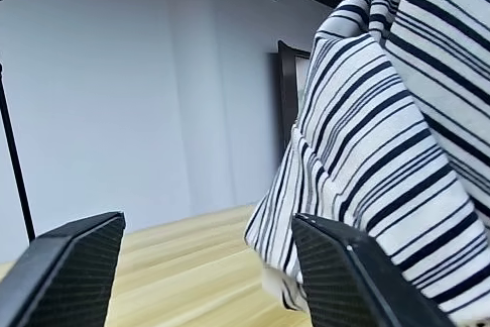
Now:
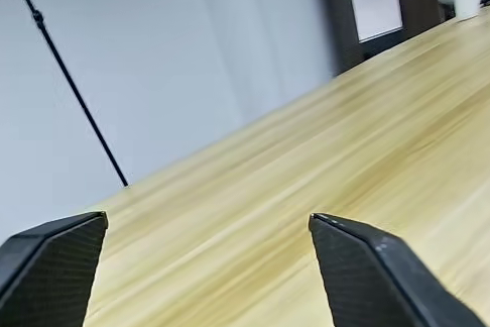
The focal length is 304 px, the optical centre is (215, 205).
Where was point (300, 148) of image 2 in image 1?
[220, 261]
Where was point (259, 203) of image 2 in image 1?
[152, 321]
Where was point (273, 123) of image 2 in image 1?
[207, 224]
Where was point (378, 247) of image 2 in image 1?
on the gripper
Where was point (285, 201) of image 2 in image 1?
out of view
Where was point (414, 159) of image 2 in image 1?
hidden
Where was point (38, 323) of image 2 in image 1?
on the gripper
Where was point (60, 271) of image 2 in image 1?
on the gripper
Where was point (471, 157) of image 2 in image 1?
hidden
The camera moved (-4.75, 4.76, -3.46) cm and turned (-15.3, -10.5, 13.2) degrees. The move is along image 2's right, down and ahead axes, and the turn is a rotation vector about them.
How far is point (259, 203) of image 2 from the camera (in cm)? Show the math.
Same point in image 1: (152, 321)
Lens distortion: small
Corrected for the turn = (152, 321) rotated by (15.3, 10.5, -13.2) degrees = (228, 238)
Shift in y = 238 - 203 = 35 px
Pixels from centre = 238 - 205 = 33 px
Depth = (focal length × move down - pixels from centre × move ahead) / shift = (304 × 4.76 - 33 × (-3.46)) / 35 = (1447.04 - (-114.18)) / 35 = 1561.22 / 35 = 44.6 cm
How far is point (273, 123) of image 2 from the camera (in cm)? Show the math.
Same point in image 1: (207, 224)
Lens distortion: small
Corrected for the turn = (207, 224) rotated by (15.3, 10.5, -13.2) degrees = (258, 137)
Shift in x = 258 - 273 = -15 px
Pixels from centre = 258 - 215 = 43 px
Depth = (focal length × move right - pixels from centre × move ahead) / shift = (304 × (-4.75) - 43 × (-3.46)) / (-15) = (-1444 - (-148.78)) / (-15) = -1295.22 / (-15) = 86.3 cm
